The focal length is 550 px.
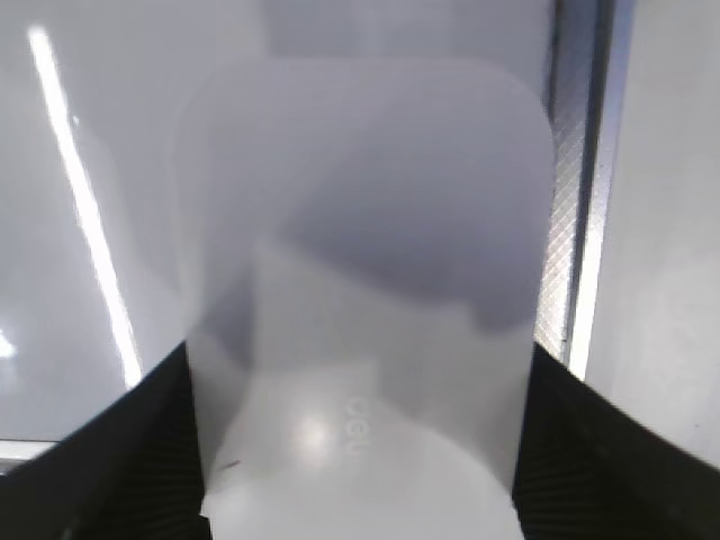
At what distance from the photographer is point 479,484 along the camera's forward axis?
0.343 ft

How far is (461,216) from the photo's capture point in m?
0.09

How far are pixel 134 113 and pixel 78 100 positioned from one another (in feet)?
0.06

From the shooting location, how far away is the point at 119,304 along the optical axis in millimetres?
201

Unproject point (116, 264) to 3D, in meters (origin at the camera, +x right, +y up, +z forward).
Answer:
(-0.086, -0.005, 0.193)

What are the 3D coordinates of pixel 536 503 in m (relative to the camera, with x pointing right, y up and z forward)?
(0.029, -0.043, 0.094)

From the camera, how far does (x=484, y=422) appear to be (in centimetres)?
10.0

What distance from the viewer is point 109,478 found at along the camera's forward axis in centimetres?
6.8

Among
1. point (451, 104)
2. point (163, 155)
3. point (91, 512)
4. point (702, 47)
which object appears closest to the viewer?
point (91, 512)

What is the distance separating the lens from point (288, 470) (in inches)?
4.04

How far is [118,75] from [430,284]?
0.401 feet

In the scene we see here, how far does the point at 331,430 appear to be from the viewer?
100 millimetres

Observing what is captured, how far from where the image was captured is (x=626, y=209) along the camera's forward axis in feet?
0.55

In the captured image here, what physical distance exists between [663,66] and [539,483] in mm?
116

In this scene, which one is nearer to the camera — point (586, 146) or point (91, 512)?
point (91, 512)

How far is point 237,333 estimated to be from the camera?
0.10m

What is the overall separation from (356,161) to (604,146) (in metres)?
0.10

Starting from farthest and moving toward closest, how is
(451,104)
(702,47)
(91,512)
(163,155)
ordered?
(163,155)
(702,47)
(451,104)
(91,512)

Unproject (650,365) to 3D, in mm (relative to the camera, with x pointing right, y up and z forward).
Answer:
(100, -40, 193)

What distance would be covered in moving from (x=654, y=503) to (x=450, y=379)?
39 millimetres

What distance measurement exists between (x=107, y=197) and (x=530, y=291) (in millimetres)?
144

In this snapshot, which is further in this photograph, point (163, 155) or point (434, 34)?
point (163, 155)

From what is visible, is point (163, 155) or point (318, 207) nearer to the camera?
point (318, 207)
